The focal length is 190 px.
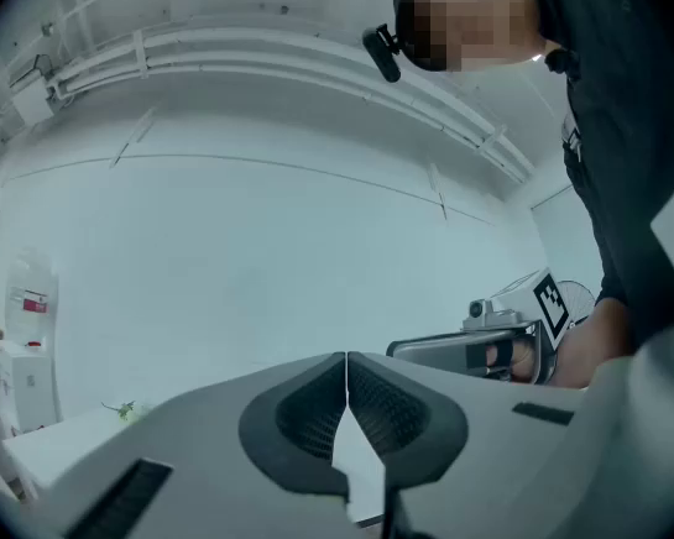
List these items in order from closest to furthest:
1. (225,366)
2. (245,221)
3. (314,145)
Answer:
(225,366)
(245,221)
(314,145)

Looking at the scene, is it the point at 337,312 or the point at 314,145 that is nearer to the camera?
the point at 337,312

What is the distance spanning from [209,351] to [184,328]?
0.15 m

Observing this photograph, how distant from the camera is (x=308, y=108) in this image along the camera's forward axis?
1261 mm

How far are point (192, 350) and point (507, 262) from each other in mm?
2380

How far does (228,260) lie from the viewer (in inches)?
30.77

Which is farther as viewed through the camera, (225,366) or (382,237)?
(382,237)

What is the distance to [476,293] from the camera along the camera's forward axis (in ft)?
3.73

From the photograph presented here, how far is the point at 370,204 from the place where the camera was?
1086 millimetres

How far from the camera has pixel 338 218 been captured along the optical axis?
0.99 m

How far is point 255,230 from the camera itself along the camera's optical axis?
0.85 meters

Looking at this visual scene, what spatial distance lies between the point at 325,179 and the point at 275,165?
31.5 cm

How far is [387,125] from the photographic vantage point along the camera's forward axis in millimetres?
1468

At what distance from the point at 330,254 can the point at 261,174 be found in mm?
602

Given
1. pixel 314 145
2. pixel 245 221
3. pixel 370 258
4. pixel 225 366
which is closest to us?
pixel 225 366

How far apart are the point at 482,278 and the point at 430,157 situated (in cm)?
120.2

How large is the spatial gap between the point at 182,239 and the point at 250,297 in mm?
448

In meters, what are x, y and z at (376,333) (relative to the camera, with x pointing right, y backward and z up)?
(0.189, -0.864, -0.310)

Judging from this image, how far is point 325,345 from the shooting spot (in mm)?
788

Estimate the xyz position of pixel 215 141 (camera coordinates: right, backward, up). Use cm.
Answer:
(-77.8, -93.2, 80.6)

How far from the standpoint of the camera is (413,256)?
1062 mm

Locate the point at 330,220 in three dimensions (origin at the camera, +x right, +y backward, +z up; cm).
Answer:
(-3.4, -97.8, 26.2)
